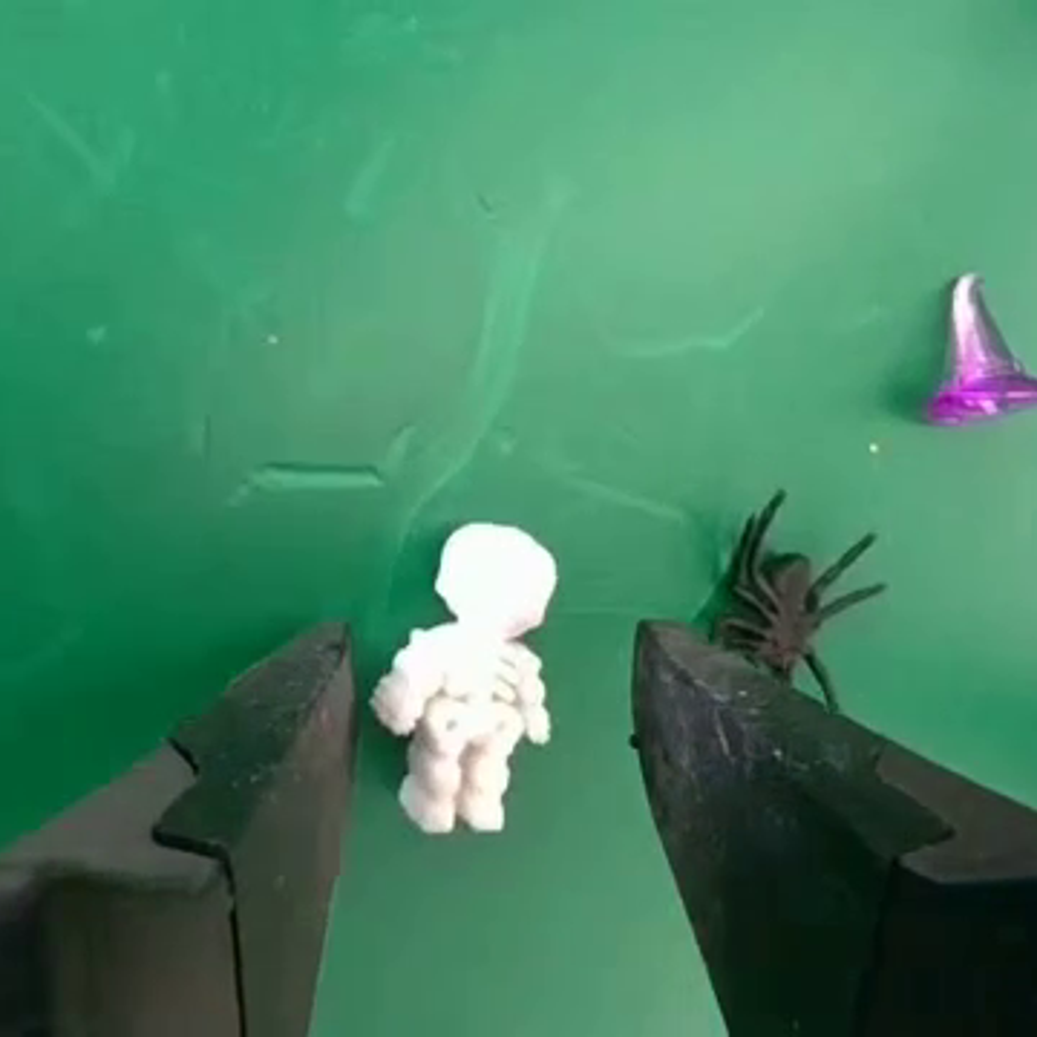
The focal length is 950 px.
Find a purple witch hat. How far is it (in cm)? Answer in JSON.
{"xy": [986, 358], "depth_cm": 14.4}
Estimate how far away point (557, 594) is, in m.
0.12
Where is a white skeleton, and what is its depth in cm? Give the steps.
Pixel: (468, 710)
Opposite edges: (457, 829), (469, 524)
Size in the image = sqrt((469 - 457)^2 + (829 - 524)^2) = 305 px
Actual size: about 3.7 cm
Depth = focal length * actual size / size in the image = 950 * 3.7 / 305 = 11.5 cm
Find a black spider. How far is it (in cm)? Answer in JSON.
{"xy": [784, 612], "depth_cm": 13.3}
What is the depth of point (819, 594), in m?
0.14
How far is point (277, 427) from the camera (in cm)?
10.4
